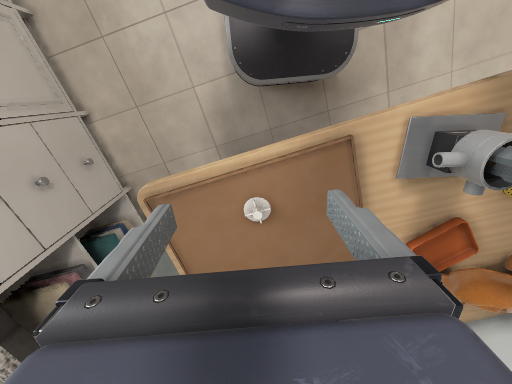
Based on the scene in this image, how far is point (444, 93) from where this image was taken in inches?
14.46

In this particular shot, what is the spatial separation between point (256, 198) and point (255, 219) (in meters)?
0.045

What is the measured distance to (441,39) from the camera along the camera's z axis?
1.034m

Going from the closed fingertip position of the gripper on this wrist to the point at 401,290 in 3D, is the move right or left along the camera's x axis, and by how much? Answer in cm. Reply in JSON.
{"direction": "right", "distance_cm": 4.5}

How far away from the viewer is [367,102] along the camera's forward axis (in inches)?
44.71

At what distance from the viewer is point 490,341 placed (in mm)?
543

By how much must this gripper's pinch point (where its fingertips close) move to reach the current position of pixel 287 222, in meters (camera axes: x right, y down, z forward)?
(0.067, 0.048, 0.281)

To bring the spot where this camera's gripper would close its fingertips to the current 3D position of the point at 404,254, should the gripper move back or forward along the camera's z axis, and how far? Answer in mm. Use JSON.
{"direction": "back", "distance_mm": 70}

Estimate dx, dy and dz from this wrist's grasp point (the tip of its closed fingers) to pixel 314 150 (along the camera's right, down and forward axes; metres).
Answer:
(0.105, -0.084, 0.224)

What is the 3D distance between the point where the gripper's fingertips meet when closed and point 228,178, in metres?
0.248

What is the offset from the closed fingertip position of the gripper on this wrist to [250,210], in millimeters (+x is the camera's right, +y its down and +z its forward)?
(-6, 23, 265)

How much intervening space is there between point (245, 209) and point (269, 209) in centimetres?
4.6

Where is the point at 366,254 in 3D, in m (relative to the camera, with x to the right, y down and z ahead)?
(0.052, 0.030, 0.106)

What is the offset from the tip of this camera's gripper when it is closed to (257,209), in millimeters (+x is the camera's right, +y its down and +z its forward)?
(7, 20, 248)

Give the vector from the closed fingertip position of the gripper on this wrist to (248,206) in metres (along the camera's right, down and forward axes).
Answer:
(-0.010, 0.015, 0.261)

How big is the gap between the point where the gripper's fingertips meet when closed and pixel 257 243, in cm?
31.4

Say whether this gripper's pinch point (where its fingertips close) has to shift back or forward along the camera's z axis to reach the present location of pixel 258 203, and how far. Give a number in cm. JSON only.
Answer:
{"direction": "forward", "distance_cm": 25.9}

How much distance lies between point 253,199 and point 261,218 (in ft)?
0.150

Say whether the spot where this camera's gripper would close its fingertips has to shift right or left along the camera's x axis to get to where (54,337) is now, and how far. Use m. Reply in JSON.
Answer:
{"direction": "left", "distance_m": 0.048}

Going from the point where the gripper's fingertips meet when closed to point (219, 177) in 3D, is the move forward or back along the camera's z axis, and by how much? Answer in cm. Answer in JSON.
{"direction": "forward", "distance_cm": 23.5}
